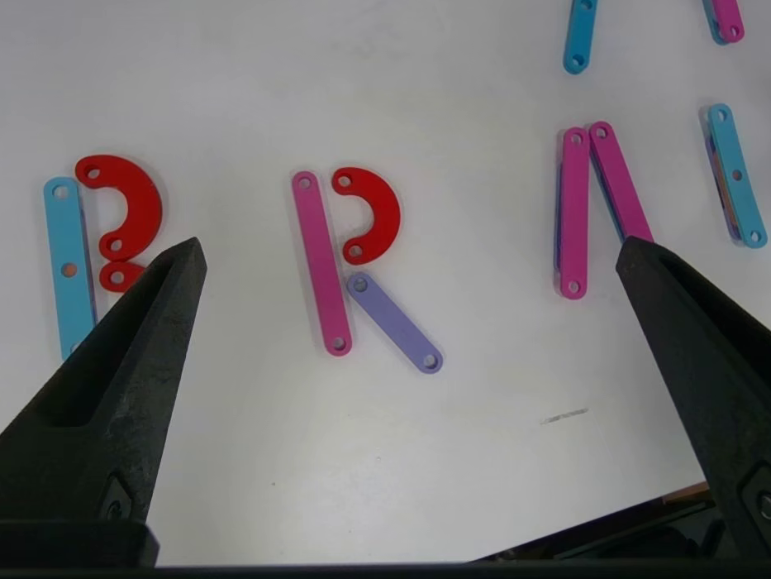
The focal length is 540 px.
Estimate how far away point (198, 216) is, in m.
0.361
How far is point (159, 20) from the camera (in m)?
0.377
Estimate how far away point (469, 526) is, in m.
0.358
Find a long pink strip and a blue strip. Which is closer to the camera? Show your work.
Long pink strip: pixel (577, 141), depth ~ 40.2 cm
Blue strip: pixel (70, 270), depth ~ 33.6 cm
Compare the depths: 33.6 < 40.2
Closer: blue strip
